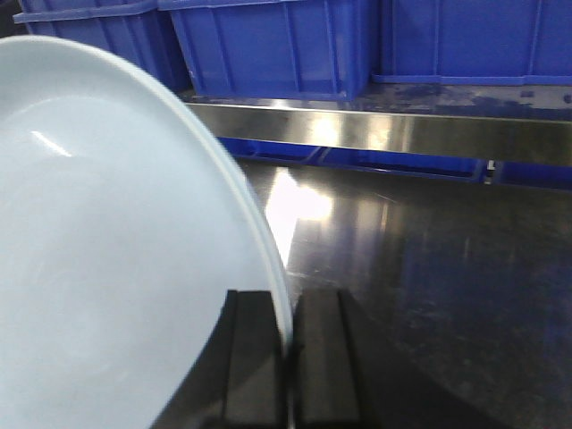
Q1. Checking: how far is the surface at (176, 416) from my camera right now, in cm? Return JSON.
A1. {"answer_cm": 6.9}

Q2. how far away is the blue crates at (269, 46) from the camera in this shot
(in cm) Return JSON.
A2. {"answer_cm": 69.9}

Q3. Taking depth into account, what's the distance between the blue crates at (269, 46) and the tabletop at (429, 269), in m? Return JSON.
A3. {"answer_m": 0.426}

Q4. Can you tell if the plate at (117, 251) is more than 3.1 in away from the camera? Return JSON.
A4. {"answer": true}

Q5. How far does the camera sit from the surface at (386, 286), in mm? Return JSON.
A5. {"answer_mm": 466}

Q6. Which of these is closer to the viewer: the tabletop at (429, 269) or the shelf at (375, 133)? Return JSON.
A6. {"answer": "tabletop"}

